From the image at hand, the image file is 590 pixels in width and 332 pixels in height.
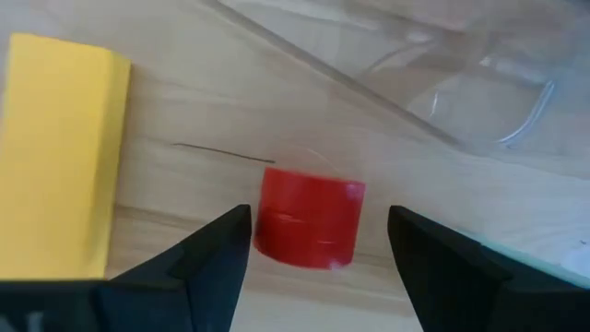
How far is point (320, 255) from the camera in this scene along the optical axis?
0.10 m

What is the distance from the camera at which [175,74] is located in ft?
0.35

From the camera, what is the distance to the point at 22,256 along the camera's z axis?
90 mm

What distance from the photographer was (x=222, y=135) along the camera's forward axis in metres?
0.11

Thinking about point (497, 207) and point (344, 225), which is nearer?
point (344, 225)

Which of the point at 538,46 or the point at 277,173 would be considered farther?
the point at 538,46

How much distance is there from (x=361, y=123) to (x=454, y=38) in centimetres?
5.1

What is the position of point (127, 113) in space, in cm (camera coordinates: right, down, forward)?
(-6.0, -1.8, 10.6)

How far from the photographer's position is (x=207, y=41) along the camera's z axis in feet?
0.35

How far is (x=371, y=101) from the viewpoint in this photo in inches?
4.53

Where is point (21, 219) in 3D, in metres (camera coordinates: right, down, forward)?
(-0.083, 0.017, 0.089)

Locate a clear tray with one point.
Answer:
[406, 74]

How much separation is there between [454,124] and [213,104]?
0.10 meters

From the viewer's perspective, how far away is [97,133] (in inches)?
3.56

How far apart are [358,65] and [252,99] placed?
0.04m

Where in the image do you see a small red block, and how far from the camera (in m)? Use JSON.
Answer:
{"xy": [309, 215], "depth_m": 0.095}

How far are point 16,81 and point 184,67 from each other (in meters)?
0.05

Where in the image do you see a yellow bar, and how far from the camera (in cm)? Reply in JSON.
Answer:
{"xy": [60, 157], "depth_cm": 9.0}

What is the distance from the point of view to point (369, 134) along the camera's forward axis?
0.12 metres
